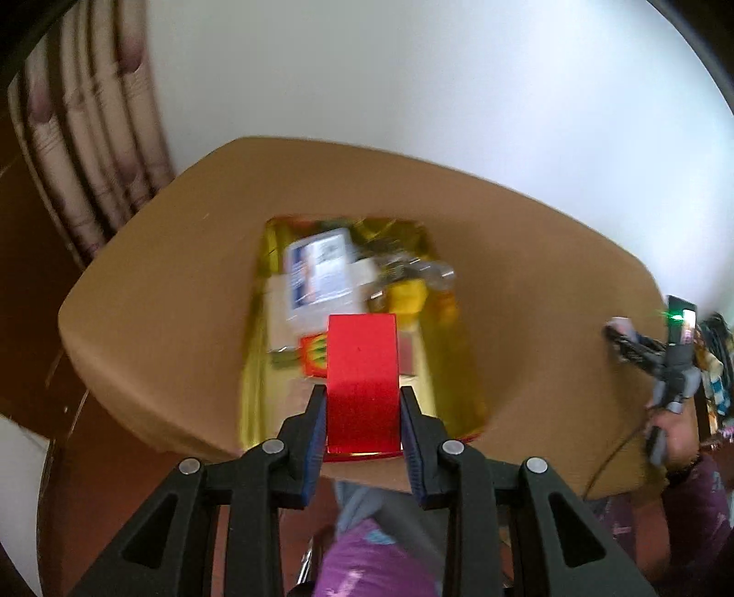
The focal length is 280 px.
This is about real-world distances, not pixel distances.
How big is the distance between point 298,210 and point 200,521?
15.62 inches

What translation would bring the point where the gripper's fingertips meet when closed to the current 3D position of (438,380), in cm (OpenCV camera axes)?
(7.1, 2.6, 12.1)

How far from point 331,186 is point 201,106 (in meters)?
0.506

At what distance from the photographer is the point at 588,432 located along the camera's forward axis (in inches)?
9.09

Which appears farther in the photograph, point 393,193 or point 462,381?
point 393,193

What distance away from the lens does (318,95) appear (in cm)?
46.4

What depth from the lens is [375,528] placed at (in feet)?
0.693

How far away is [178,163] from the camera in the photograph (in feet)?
2.162

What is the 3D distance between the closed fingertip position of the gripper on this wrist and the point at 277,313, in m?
0.142

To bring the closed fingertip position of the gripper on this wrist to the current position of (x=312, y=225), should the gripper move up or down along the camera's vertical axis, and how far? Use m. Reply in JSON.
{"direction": "up", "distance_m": 0.130}

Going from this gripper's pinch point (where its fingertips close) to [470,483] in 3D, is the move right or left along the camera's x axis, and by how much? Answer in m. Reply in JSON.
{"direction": "right", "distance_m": 0.028}

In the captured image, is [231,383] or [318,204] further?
[318,204]

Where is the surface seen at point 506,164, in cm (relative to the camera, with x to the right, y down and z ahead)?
(30.9, -32.4, 48.4)

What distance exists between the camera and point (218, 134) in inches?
22.48

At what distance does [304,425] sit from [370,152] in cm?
58.6

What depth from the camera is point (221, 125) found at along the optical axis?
0.545m

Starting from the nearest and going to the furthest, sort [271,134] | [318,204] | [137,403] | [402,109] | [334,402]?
[334,402] < [137,403] < [318,204] < [402,109] < [271,134]

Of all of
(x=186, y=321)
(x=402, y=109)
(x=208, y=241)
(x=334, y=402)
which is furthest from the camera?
(x=402, y=109)

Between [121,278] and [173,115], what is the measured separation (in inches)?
24.01

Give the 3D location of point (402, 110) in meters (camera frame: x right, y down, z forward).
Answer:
(0.081, -0.417, 0.460)

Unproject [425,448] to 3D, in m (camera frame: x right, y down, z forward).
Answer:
(0.019, 0.040, 0.077)

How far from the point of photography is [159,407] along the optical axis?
207 mm

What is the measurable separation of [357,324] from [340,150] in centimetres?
53.0

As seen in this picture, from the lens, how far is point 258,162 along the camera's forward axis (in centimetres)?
47.2

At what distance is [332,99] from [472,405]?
0.609m

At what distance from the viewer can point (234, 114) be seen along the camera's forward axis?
0.519 metres

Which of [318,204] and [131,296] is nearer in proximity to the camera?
[131,296]
